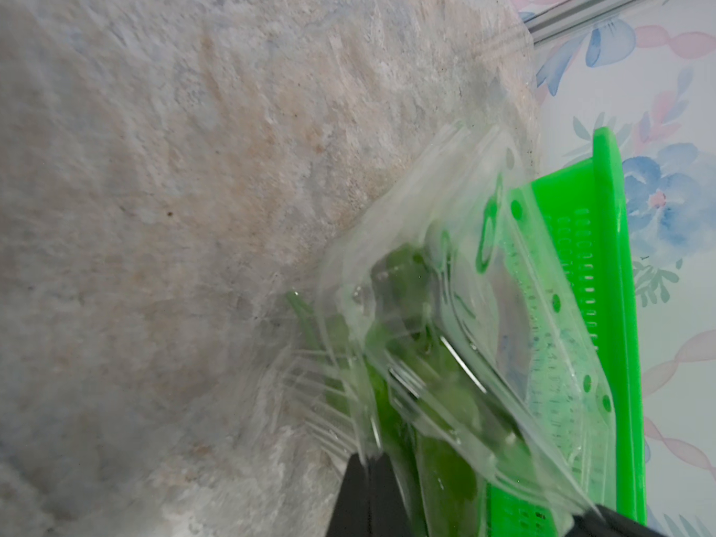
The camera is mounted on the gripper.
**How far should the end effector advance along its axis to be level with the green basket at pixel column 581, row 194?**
approx. 18.1 cm

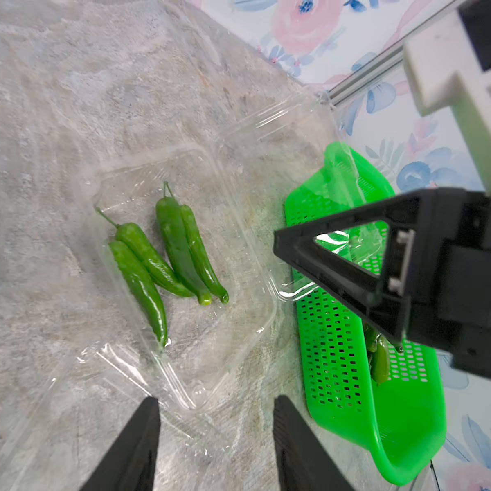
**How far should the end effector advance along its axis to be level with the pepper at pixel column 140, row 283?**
approx. 11.6 cm

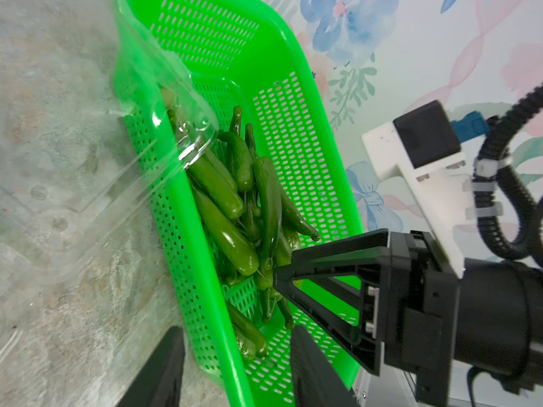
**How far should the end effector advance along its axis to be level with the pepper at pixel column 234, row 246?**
approx. 12.0 cm

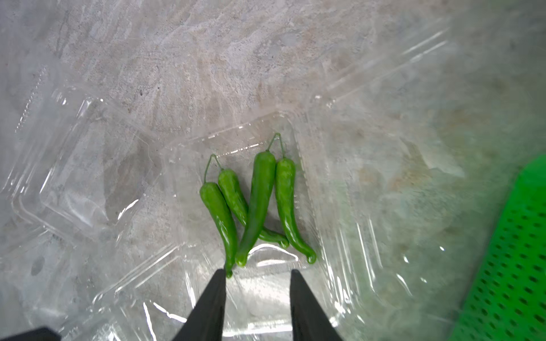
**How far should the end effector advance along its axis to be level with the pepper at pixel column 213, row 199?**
approx. 10.6 cm

